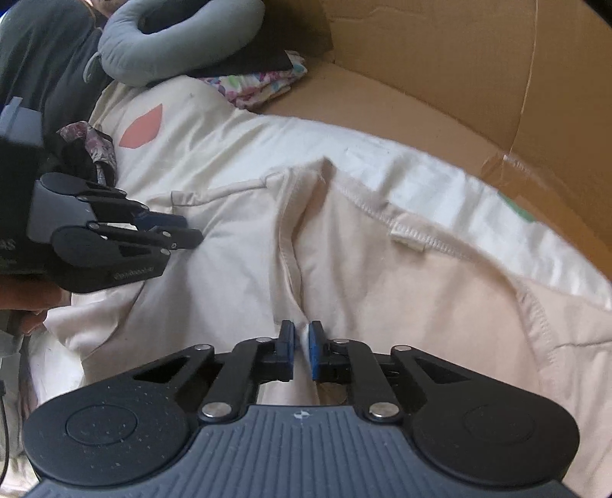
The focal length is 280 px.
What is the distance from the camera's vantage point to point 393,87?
0.313 metres

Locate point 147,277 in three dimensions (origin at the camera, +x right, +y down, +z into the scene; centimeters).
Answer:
(-10.3, 1.2, 17.1)

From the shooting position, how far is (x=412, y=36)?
22.5cm

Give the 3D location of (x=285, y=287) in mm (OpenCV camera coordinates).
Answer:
(-10, 16, 178)

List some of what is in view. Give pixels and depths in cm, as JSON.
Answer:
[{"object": "patterned cloth", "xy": [260, 86], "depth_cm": 34.3}, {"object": "grey neck pillow", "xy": [172, 42], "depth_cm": 27.4}, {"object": "beige shirt", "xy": [421, 307], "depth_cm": 15.9}]

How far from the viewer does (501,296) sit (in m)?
0.145

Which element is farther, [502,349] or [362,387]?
[502,349]

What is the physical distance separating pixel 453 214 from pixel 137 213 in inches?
9.56

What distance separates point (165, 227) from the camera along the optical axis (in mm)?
208

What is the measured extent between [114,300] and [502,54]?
41.7cm

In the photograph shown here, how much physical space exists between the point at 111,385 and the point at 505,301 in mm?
196

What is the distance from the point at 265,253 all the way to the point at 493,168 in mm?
225

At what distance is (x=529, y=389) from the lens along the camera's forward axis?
11.5cm

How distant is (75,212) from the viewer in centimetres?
14.5

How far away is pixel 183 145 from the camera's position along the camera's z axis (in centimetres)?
29.7

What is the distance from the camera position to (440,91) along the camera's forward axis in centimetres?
25.3

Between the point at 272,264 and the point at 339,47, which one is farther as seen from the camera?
the point at 339,47

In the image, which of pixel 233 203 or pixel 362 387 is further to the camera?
pixel 233 203
